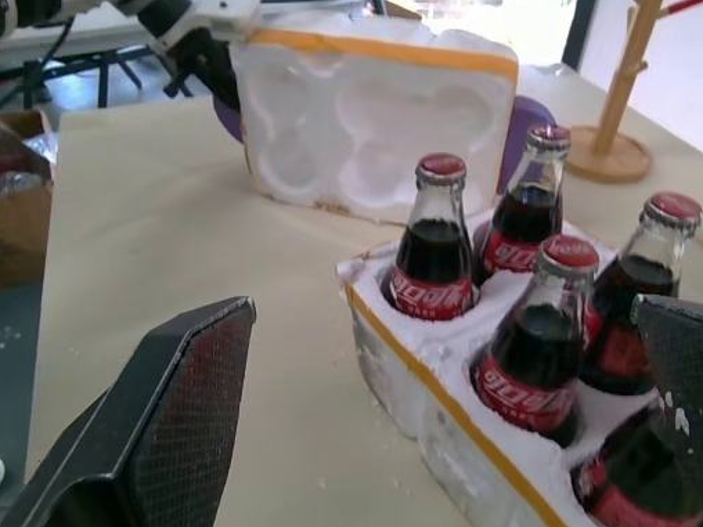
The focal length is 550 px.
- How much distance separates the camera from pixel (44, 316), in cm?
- Approximately 46.9 cm.
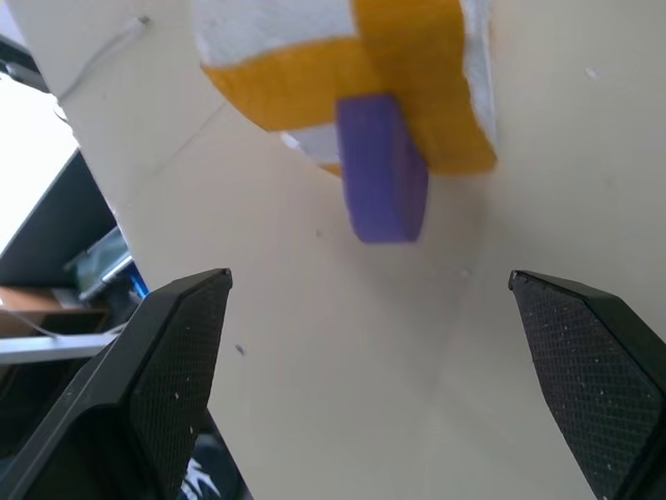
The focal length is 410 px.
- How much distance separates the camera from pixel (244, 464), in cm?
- Approximately 29.4 cm.
